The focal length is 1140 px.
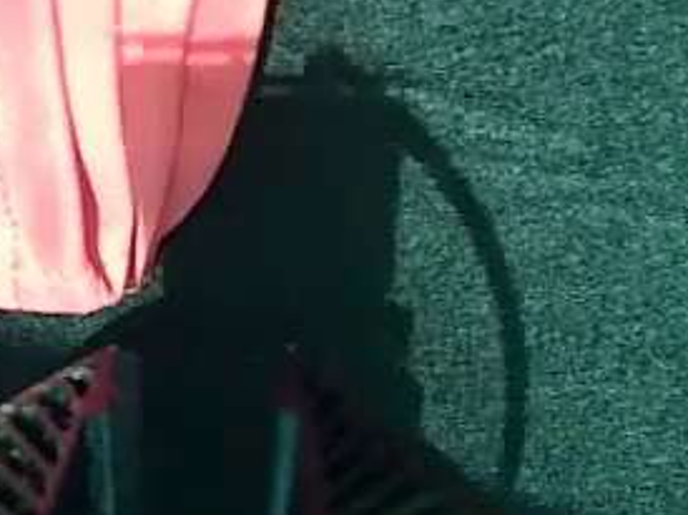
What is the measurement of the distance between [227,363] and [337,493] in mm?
90

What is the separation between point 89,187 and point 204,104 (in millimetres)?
19

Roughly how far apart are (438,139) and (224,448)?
70 mm

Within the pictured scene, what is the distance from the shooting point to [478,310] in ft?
0.639

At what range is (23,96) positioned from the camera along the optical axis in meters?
0.143

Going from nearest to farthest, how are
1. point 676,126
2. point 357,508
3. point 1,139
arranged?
point 357,508, point 1,139, point 676,126

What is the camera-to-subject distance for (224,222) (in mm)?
183

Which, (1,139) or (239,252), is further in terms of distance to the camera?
(239,252)

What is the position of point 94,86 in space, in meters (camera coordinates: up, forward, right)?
(0.022, 0.144, -0.032)

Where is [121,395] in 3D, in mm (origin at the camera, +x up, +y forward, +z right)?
(-16, 127, -25)

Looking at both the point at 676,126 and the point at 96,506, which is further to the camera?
the point at 676,126

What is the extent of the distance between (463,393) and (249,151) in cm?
5.9

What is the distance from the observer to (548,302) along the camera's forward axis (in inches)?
7.68

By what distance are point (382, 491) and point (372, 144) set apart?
0.078 metres

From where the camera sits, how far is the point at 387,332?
0.643 ft

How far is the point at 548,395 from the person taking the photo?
204 mm

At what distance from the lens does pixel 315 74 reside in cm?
17.1

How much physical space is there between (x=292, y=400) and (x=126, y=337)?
2.94 inches

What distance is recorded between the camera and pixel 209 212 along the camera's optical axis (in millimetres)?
182

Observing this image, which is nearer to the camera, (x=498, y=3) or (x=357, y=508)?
(x=357, y=508)

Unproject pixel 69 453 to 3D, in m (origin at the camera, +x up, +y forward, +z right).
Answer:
(-0.020, 0.113, -0.027)

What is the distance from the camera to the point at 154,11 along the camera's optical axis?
0.469 ft

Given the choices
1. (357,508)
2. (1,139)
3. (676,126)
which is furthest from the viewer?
(676,126)
